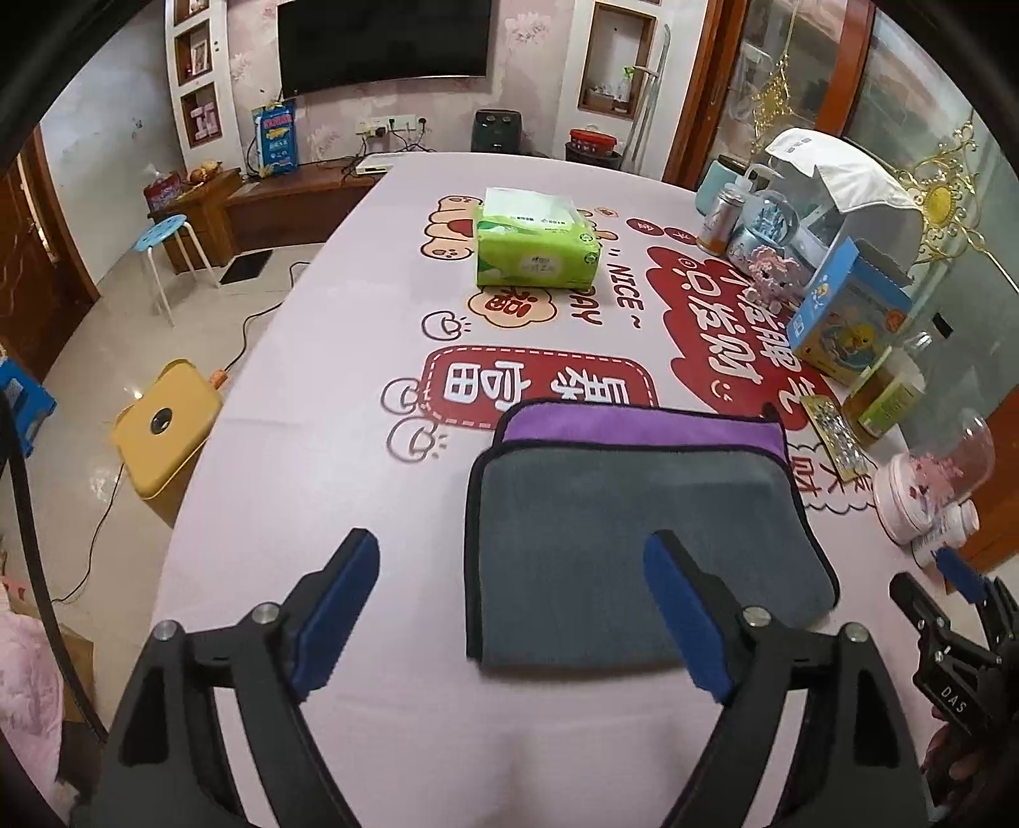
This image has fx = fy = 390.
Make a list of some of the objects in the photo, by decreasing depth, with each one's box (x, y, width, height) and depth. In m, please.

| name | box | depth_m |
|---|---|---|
| metal can | [697, 185, 48, 72] | 0.498 |
| green tissue pack | [474, 188, 127, 101] | 0.371 |
| purple cloth | [495, 401, 293, 65] | 0.317 |
| gray cloth | [467, 446, 370, 223] | 0.253 |

